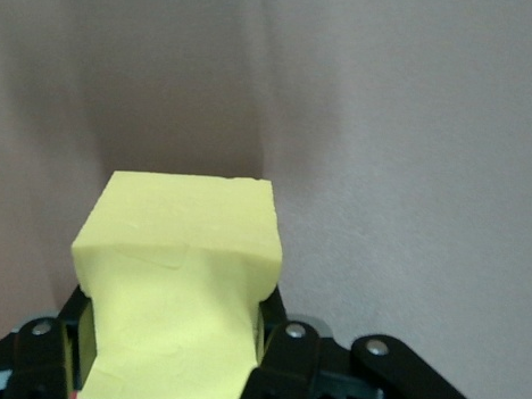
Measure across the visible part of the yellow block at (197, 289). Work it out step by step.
Real size: about 5.7 cm
Edges: (83, 289), (273, 289)
Size in the image = 273 - 83 = 190 px
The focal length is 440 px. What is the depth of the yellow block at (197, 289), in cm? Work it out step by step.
Depth = focal length * real size / size in the image = 440 * 5.7 / 190 = 13.2 cm
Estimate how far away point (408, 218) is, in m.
0.189
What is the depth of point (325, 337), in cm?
12.3
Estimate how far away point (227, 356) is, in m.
0.137
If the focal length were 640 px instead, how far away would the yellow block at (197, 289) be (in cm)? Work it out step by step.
Depth = focal length * real size / size in the image = 640 * 5.7 / 190 = 19.2 cm
